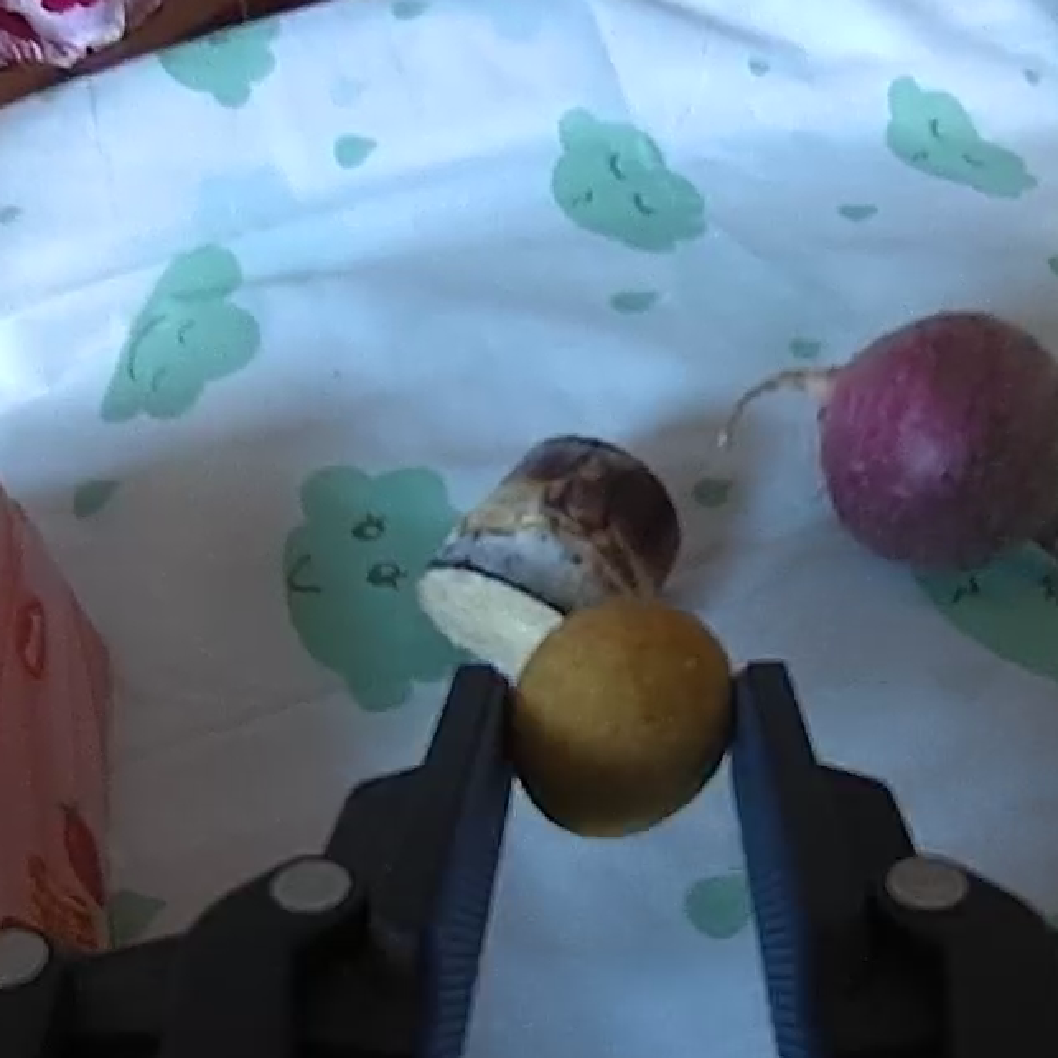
Would the yellowish fruit @ (627, 694) go between two walls 1 cm apart?
=> Nope
Depth of the yellowish fruit @ (627, 694) from the viewer in cm?
=> 10.8 cm
